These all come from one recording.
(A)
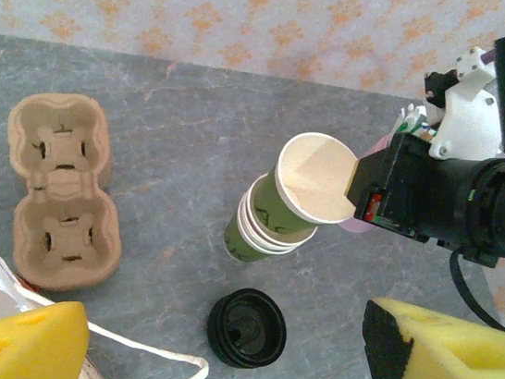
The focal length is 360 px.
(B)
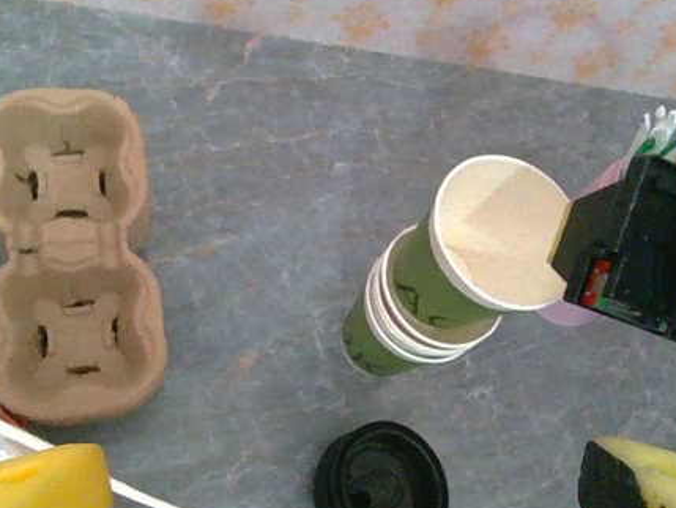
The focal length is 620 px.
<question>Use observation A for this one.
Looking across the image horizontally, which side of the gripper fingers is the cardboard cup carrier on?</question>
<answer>left</answer>
